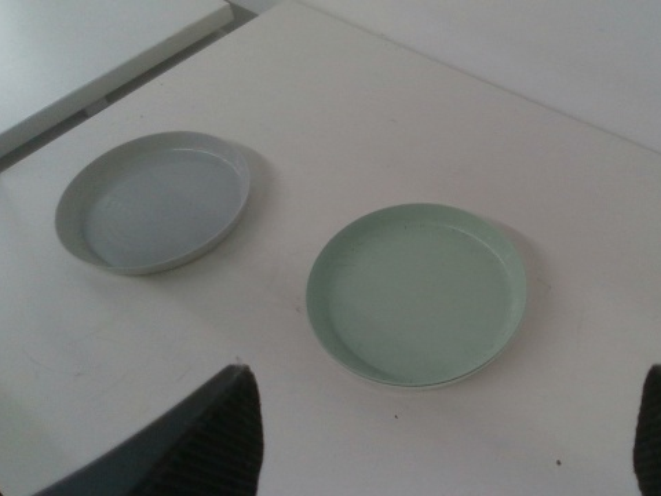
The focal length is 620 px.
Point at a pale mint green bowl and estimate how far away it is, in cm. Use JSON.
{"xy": [417, 288], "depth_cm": 54.6}
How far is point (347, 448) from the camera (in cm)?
46.4
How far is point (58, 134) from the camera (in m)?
0.763
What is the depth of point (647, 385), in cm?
11.4
